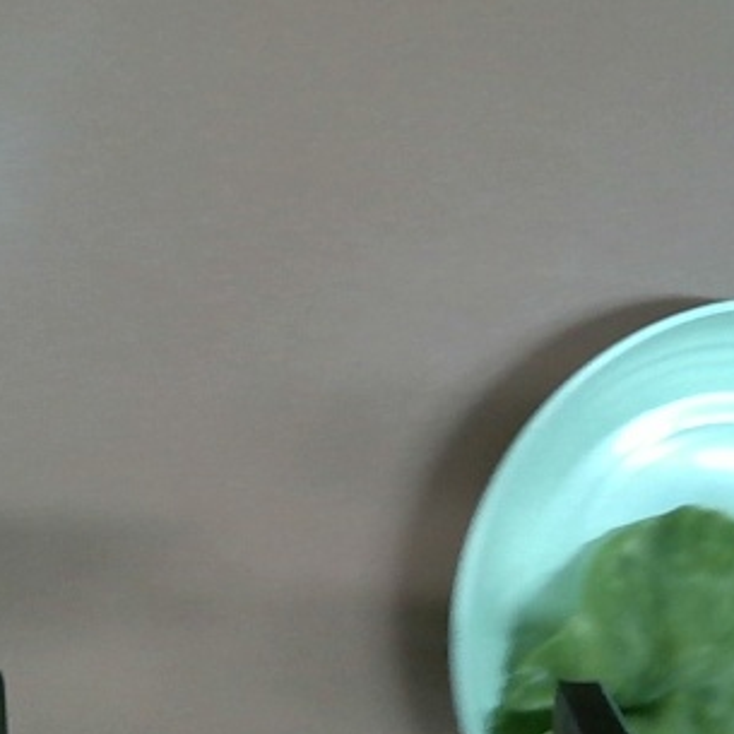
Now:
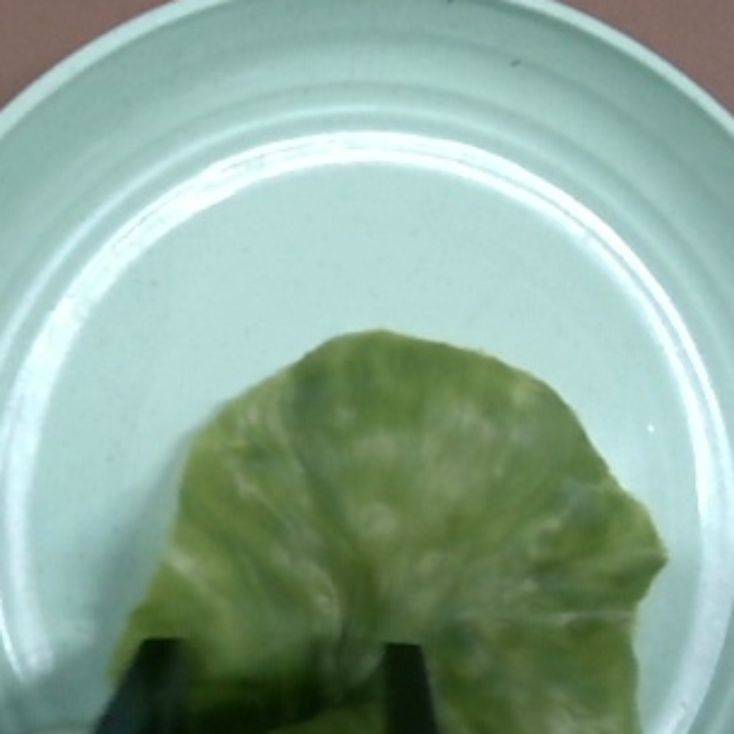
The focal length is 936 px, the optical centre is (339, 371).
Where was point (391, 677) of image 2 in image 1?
on the gripper
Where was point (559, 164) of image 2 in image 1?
out of view
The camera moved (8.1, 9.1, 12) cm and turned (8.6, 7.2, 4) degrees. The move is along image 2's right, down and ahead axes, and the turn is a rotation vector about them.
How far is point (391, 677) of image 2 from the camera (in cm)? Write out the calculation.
Same point in image 1: it moves with the camera, so can't triangulate
Depth ~ 14.5 cm
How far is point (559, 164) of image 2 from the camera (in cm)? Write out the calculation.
Same point in image 1: out of view, so can't triangulate
Depth ~ 18.8 cm
